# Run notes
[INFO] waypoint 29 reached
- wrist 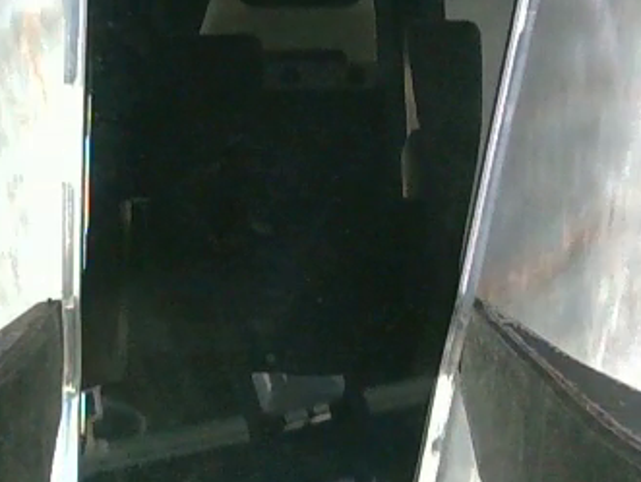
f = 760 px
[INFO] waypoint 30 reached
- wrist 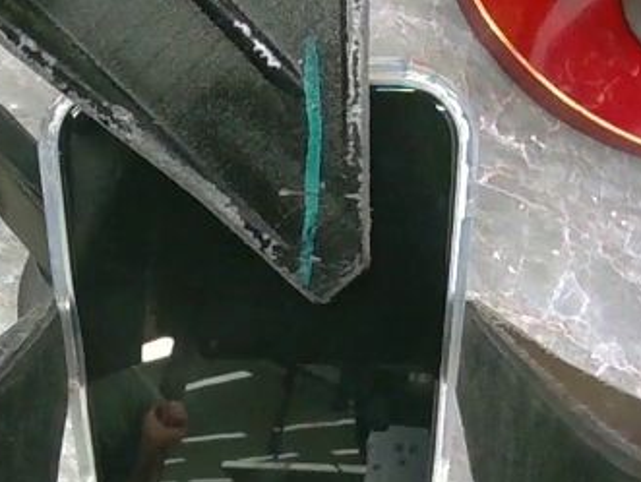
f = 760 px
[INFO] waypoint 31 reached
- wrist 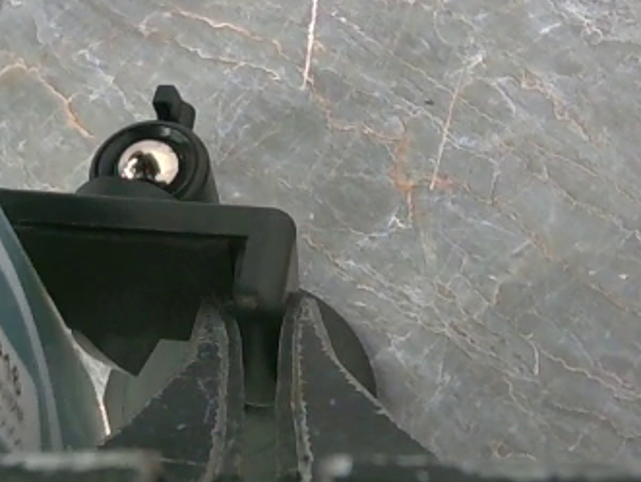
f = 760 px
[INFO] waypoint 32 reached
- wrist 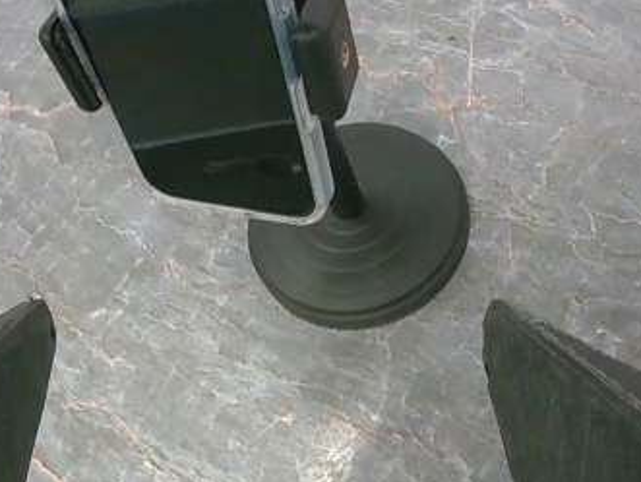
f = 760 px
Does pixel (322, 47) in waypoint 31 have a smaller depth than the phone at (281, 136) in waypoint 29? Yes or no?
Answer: No
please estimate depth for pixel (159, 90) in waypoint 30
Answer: ~114 mm
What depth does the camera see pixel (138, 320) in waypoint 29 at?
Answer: ~141 mm
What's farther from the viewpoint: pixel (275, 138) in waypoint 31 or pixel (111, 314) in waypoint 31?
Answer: Pixel (275, 138) in waypoint 31
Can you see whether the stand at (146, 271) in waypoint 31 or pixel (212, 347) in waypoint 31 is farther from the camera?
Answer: The stand at (146, 271) in waypoint 31
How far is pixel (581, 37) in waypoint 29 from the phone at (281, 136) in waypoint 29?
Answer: ~55 mm
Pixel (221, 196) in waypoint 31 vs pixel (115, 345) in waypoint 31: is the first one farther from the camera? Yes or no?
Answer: Yes
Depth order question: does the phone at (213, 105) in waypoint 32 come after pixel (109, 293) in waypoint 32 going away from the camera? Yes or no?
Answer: No
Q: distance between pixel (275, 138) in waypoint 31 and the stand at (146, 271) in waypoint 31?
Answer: ~243 mm
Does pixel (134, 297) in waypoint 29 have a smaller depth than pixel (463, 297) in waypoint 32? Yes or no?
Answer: Yes
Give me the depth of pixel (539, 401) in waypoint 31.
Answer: ~308 mm
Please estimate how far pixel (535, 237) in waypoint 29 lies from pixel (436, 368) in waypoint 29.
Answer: ~31 mm
